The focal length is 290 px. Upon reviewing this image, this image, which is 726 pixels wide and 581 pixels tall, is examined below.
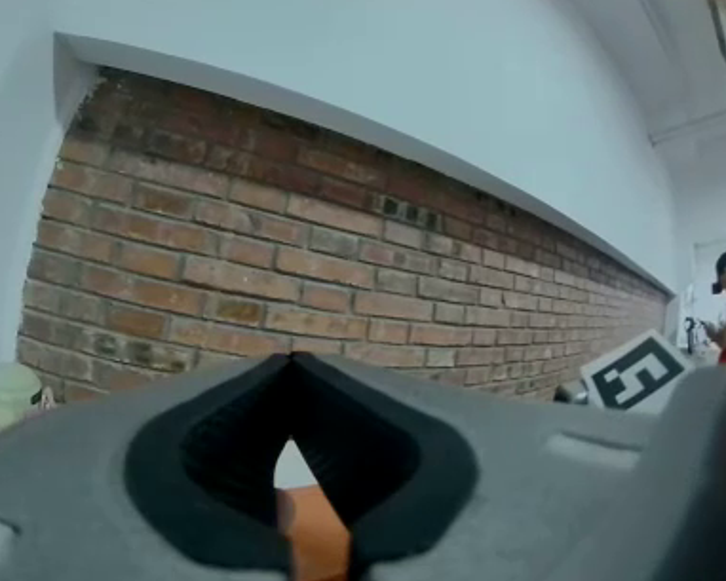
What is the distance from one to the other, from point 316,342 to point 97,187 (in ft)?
1.782

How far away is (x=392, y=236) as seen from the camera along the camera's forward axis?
69.5 cm

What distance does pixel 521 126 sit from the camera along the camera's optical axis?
0.745 meters

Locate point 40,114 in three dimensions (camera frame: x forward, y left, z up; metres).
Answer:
(0.223, 0.526, 0.264)

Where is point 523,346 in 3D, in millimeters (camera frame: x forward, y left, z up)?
(1049, -583, -218)

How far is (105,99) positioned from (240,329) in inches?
21.54

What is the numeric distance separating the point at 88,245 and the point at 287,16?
578 mm

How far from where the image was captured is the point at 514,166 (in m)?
0.717

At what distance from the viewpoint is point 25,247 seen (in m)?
0.292

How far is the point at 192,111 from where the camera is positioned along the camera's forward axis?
0.423 m

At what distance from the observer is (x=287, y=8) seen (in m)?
0.353

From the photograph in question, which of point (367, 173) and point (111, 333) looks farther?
point (367, 173)

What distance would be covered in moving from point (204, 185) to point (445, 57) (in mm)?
654

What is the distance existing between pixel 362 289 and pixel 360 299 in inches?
0.86

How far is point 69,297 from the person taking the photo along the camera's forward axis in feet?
1.178

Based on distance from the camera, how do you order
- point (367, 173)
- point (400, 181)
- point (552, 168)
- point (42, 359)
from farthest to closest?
1. point (552, 168)
2. point (400, 181)
3. point (367, 173)
4. point (42, 359)

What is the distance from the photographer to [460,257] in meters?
0.825

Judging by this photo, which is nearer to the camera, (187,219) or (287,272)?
(187,219)

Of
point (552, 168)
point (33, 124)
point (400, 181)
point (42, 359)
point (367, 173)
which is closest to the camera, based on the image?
point (33, 124)

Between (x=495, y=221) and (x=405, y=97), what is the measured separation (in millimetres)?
543

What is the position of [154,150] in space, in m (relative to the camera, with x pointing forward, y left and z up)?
(0.401, 0.388, 0.252)

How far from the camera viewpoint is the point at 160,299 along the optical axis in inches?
17.67

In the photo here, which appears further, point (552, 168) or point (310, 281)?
point (552, 168)
